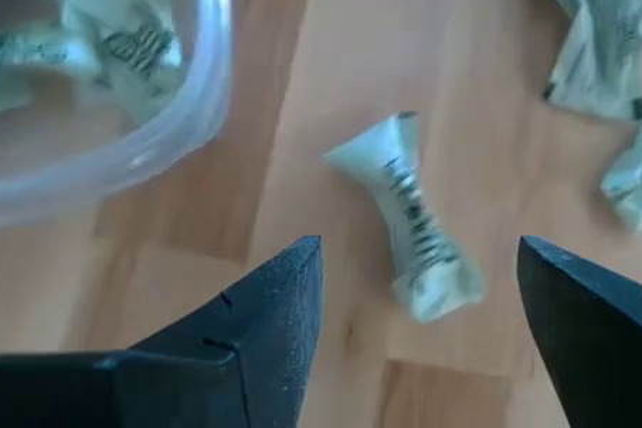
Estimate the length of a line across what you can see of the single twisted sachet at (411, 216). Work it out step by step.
Actual size: about 5.8 cm
Edges: (367, 130), (459, 307)
Size in the image = sqrt((459 - 367)^2 + (307 - 130)^2) = 199 px
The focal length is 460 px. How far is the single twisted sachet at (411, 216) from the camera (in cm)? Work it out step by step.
Depth = focal length * actual size / size in the image = 460 * 5.8 / 199 = 13.4 cm
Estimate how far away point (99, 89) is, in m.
0.13
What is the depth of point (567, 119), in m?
0.14
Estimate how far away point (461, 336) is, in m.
0.13
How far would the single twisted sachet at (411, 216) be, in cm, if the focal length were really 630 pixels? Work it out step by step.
Depth = focal length * actual size / size in the image = 630 * 5.8 / 199 = 18.4 cm
